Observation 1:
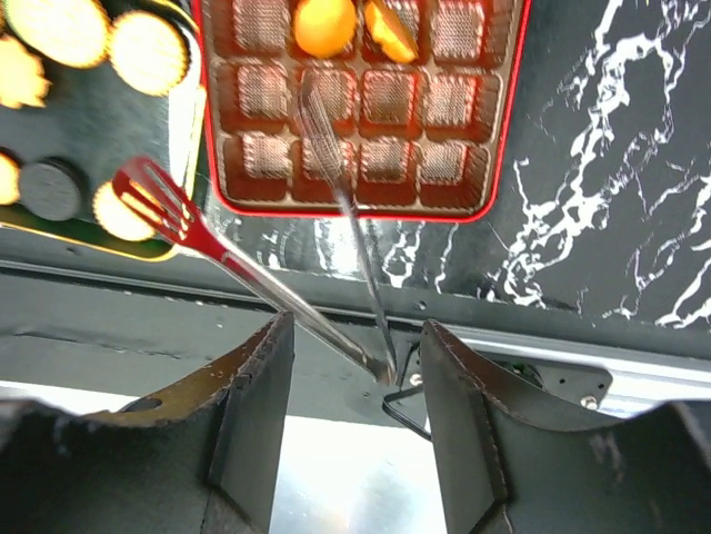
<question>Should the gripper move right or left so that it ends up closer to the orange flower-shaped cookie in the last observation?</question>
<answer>Left</answer>
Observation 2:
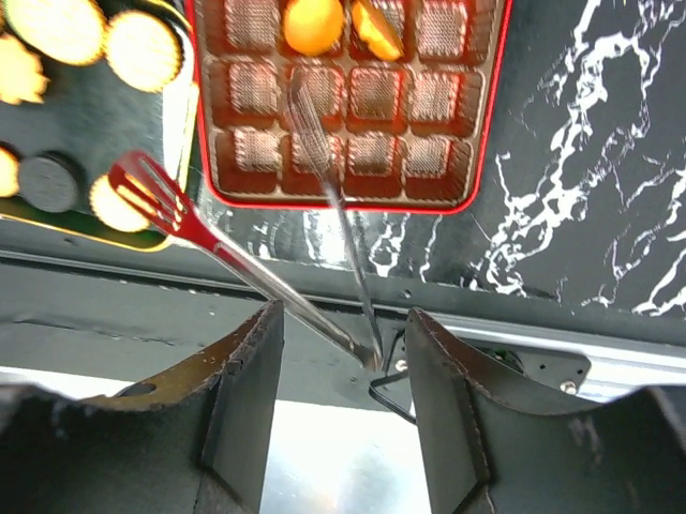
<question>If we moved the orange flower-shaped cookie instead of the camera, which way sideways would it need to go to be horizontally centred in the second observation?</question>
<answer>Right</answer>
